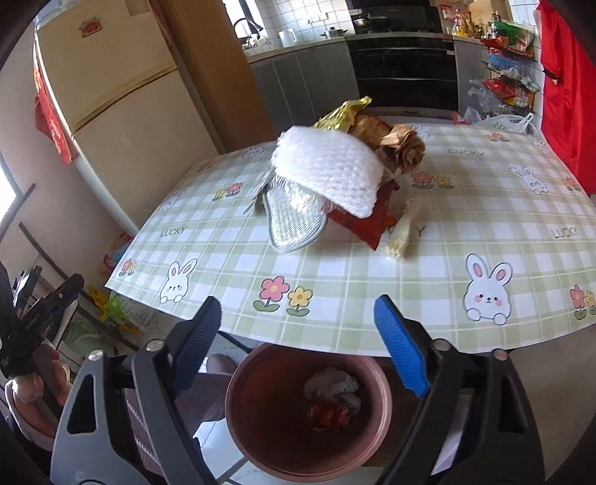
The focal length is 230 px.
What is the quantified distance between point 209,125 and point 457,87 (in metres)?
1.899

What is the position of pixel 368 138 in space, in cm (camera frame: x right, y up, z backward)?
(9.2, 13.2, -27.0)

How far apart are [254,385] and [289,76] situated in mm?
1693

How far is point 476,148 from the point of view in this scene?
38.2 centimetres

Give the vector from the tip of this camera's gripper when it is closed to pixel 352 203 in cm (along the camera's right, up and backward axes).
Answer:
(5.4, 7.3, -9.8)

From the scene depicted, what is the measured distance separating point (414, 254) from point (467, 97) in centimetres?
193.4

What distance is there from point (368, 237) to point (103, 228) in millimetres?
1347

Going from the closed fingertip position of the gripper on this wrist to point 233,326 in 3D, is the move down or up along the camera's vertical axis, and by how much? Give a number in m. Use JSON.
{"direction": "down", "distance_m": 0.077}

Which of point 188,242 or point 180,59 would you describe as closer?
point 188,242

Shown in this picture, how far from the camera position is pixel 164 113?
2.065ft

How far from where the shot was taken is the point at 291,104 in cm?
138.9

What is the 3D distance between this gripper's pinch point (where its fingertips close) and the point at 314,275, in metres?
0.170

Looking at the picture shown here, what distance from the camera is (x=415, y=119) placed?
62.19 inches

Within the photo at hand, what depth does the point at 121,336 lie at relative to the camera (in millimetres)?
822

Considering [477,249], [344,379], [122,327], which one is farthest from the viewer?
[122,327]

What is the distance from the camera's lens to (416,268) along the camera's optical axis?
256mm

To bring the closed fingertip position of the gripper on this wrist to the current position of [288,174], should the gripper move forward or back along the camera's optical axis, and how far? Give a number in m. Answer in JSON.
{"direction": "forward", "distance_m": 0.115}

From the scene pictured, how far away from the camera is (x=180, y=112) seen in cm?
68.5

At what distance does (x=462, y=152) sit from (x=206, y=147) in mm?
885

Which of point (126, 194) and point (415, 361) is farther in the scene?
point (126, 194)

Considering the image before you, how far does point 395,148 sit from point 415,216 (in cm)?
11.2

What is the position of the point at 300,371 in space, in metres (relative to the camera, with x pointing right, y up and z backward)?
(0.005, -0.279, -0.430)

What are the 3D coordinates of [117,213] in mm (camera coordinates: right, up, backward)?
(-729, 103, -707)

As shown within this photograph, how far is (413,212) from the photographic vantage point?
295 millimetres

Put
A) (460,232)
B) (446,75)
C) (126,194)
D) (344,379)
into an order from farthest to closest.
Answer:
(446,75) > (126,194) > (344,379) > (460,232)

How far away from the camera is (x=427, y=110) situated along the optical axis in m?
1.544
